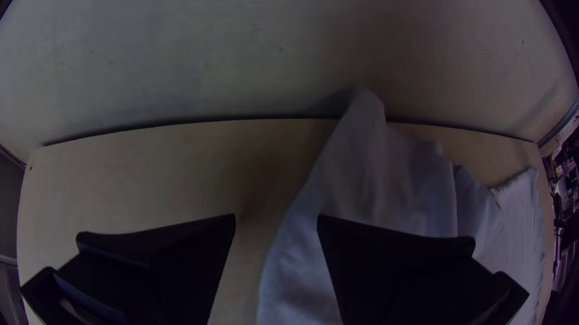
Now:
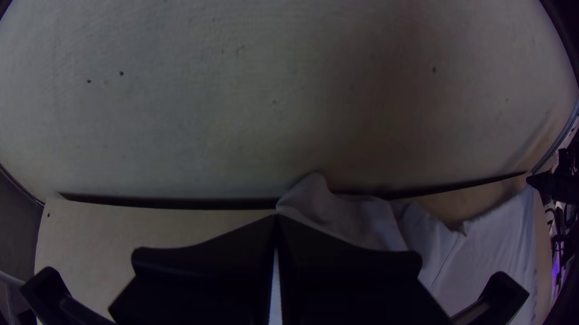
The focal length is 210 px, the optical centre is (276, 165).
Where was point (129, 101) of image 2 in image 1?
out of view
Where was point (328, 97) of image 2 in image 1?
out of view
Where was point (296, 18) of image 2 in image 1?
out of view
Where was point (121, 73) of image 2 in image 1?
out of view
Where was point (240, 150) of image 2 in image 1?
[248, 29]
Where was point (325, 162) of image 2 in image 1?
[348, 57]
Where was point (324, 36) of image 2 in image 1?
out of view
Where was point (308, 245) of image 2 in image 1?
on the gripper
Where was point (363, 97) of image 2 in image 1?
out of view
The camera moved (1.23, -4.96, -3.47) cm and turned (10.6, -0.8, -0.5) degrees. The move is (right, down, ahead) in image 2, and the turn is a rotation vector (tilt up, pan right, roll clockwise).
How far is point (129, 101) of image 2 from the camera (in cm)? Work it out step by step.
Same point in image 1: out of view, so can't triangulate
Depth ≈ 10.2 cm
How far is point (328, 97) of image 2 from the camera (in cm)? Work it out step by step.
Same point in image 1: out of view, so can't triangulate
Depth ≈ 11.9 cm
